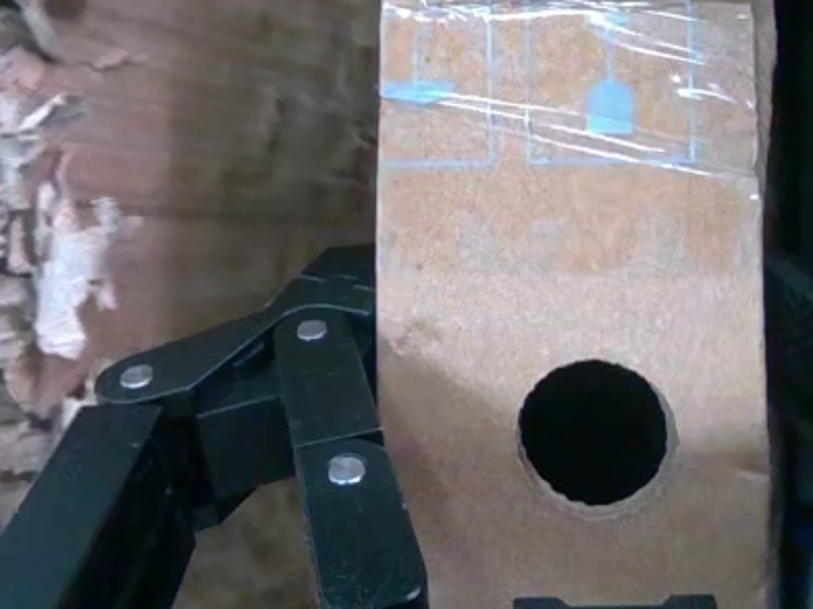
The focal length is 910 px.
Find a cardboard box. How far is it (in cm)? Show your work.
Location: (570, 75)
Edge pixels: (378, 189), (759, 187)
Span in the image = sqrt((759 - 378)^2 + (189 - 187)^2) = 381 px
True span ≈ 5.2 cm
Depth = focal length * true span / span in the image = 910 * 5.2 / 381 = 12.4 cm
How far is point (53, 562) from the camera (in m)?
0.085
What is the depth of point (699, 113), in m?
0.123
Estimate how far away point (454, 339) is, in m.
0.125
